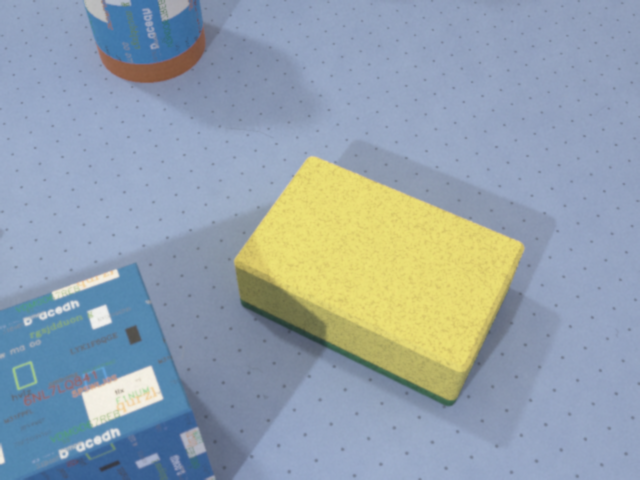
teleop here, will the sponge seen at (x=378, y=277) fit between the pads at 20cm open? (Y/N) Y
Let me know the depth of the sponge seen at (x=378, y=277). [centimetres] 34.4
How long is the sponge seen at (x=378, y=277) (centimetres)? 11.1
